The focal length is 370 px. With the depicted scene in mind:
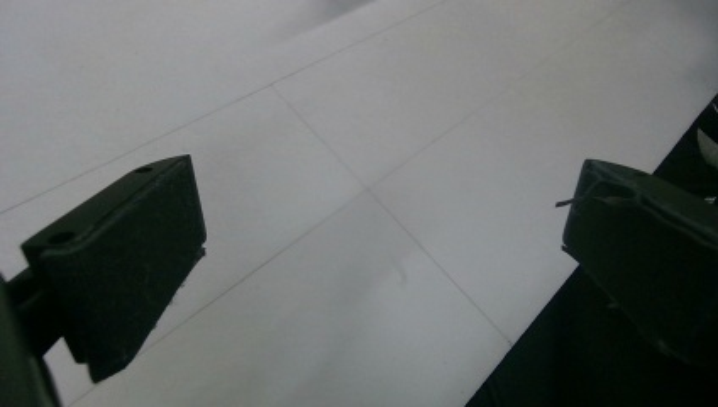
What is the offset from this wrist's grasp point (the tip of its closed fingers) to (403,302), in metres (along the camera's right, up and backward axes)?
(0.017, -0.053, -0.073)

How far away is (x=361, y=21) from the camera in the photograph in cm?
27.1

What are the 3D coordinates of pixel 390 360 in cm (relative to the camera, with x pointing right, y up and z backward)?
(1.4, -7.2, -16.8)

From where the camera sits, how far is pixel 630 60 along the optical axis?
12.03 inches

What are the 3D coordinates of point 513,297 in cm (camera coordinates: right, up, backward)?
(8.1, -4.9, -19.2)

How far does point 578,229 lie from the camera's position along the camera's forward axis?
8.1cm

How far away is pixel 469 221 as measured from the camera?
208 millimetres

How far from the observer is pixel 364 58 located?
0.254 m

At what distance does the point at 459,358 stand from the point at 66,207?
20.0 cm

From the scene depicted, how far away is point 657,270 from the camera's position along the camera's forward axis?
6.3 centimetres

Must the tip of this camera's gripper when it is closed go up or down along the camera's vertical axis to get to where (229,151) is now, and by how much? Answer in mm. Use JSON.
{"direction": "up", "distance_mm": 24}

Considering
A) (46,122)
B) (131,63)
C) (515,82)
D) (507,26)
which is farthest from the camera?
(507,26)

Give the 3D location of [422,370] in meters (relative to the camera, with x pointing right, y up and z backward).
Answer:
(0.029, -0.076, -0.168)

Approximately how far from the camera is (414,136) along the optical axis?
0.753 ft

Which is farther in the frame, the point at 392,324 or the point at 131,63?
the point at 131,63

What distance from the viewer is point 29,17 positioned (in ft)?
0.729

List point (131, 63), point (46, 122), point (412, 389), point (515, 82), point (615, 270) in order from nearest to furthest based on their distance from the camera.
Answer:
point (615, 270)
point (412, 389)
point (46, 122)
point (131, 63)
point (515, 82)

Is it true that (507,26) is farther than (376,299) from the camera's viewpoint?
Yes

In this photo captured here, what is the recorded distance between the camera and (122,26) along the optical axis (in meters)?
0.232

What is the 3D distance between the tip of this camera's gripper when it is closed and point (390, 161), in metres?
0.113

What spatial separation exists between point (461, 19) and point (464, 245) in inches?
7.61

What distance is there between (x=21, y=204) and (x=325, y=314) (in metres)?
0.153

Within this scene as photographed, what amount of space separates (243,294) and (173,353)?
1.43 inches

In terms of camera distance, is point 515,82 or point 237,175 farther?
point 515,82

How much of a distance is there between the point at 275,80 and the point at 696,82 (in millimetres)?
346

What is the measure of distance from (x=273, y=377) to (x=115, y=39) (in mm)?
221

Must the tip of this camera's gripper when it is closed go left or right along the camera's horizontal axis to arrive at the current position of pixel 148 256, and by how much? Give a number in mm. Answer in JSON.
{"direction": "left", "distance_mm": 45}
